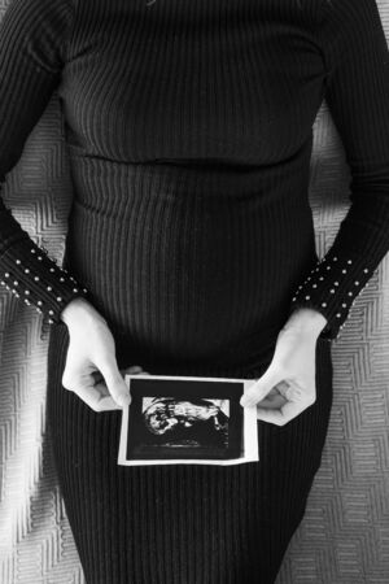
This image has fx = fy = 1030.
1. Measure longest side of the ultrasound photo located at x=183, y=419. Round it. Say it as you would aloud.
four inches
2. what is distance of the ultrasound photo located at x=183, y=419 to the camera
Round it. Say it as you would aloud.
thirty-three inches
